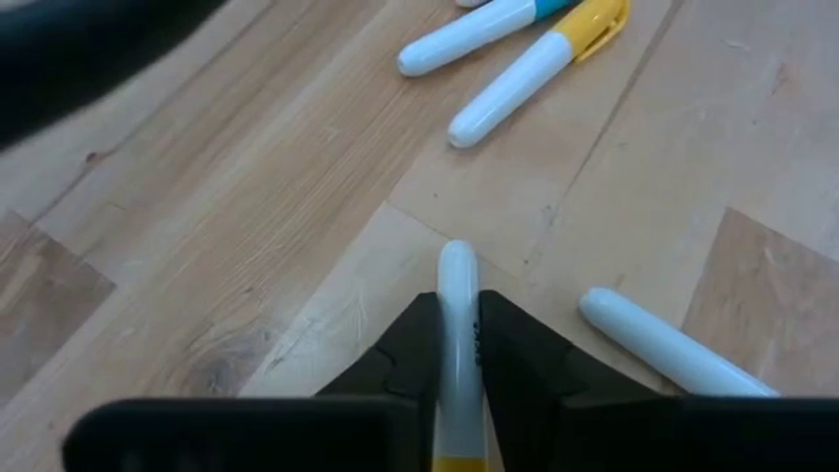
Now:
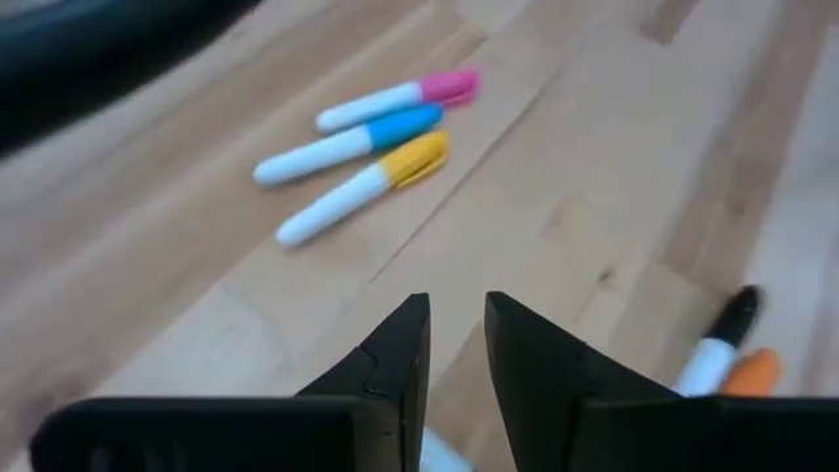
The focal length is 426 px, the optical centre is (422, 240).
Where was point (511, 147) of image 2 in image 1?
out of view
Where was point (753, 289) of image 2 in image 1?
out of view
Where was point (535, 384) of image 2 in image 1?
on the gripper
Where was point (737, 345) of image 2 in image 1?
out of view
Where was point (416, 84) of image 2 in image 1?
out of view
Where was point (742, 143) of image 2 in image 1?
out of view
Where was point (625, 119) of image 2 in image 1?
out of view
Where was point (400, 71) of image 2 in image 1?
out of view
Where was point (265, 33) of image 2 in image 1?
out of view
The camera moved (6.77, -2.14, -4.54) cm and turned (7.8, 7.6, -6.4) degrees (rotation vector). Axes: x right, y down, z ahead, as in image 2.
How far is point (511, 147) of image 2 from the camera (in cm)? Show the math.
Same point in image 1: out of view, so can't triangulate
Depth ≈ 21.0 cm
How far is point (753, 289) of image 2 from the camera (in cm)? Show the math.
Same point in image 1: out of view, so can't triangulate
Depth ≈ 18.5 cm
